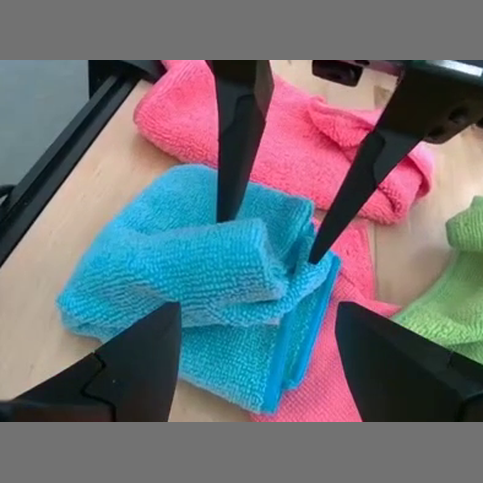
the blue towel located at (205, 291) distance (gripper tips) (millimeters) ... 38
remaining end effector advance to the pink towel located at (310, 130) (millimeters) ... 209
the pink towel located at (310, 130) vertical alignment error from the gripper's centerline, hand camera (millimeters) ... up 34
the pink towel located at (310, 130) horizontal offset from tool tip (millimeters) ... right 49
